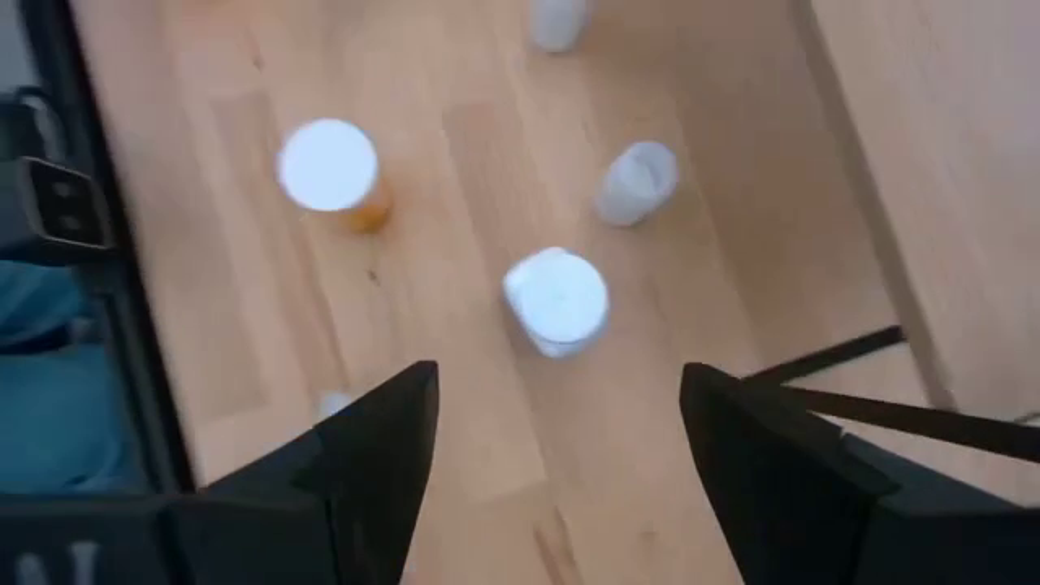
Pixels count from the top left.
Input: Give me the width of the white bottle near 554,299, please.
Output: 4.1cm
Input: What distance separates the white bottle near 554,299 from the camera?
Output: 22.9cm
